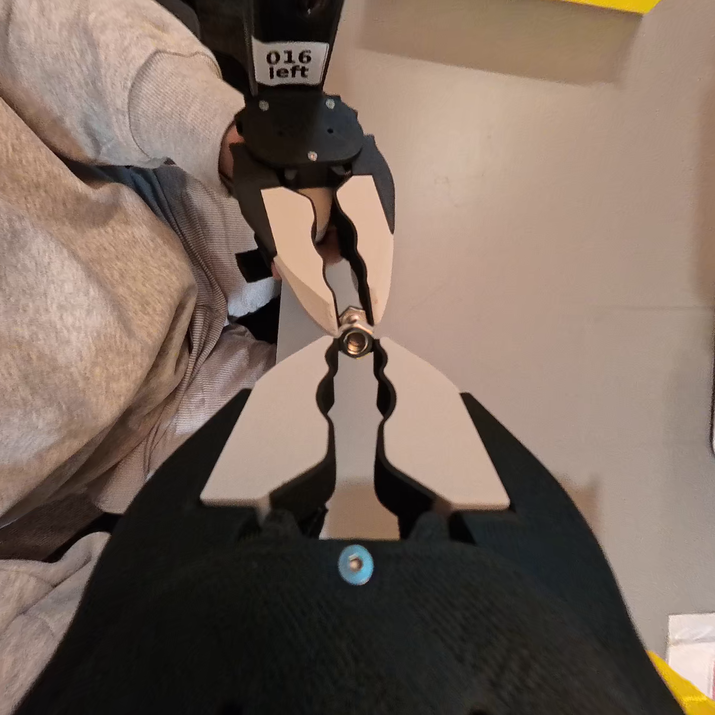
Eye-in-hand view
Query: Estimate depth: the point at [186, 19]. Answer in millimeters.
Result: About 289 mm.
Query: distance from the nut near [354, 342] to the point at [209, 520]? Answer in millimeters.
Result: About 95 mm.
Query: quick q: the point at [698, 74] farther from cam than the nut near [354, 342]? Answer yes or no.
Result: Yes.
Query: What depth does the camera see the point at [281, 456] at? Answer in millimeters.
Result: About 74 mm.
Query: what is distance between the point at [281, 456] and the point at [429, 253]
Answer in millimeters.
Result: About 287 mm.
